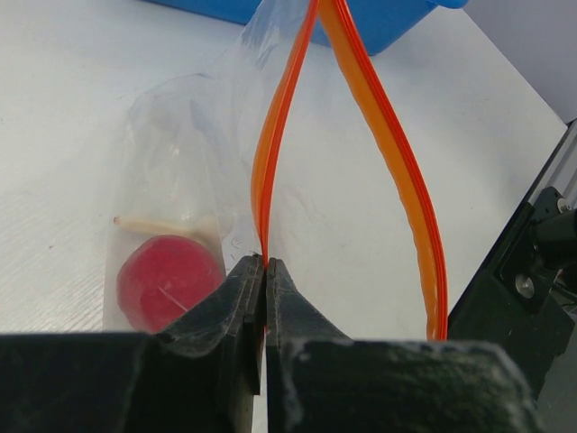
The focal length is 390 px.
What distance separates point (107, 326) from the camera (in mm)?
292

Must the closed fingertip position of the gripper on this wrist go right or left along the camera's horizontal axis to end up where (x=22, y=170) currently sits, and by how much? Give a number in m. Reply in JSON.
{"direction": "left", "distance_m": 0.204}

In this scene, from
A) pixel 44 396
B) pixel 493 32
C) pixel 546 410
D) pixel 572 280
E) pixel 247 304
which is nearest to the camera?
pixel 44 396

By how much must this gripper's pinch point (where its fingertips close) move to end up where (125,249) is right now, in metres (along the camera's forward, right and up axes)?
(0.166, -0.125, -0.009)

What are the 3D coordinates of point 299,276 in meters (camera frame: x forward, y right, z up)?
(0.369, 0.010, -0.056)

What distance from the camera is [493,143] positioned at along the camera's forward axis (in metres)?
0.553

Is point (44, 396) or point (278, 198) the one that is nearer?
point (44, 396)

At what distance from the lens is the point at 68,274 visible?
0.293 m

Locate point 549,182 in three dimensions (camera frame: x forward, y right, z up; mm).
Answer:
(567, 374, 49)

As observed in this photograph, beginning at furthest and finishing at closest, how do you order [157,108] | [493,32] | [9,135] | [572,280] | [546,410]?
[493,32], [572,280], [546,410], [157,108], [9,135]

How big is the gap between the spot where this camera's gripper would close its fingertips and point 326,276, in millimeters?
239

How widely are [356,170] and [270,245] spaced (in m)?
0.141

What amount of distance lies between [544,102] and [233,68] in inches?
20.69

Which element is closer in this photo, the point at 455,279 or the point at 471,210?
the point at 455,279

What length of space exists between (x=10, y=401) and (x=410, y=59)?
0.594 metres

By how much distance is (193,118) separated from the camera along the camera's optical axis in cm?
37.9

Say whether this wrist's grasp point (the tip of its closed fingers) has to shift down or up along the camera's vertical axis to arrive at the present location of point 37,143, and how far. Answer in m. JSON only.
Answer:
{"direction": "up", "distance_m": 0.078}

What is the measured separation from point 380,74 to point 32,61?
38.8 centimetres

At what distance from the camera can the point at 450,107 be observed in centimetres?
54.2

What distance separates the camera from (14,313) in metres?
0.271

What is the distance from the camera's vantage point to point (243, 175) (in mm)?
379

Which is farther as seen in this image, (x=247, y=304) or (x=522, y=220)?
(x=522, y=220)

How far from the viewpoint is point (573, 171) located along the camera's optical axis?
0.599 meters

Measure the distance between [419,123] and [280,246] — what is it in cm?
26.7

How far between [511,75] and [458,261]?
1.201ft

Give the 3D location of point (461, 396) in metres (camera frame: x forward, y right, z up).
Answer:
(0.031, 0.014, -0.014)

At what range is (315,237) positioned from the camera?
390mm
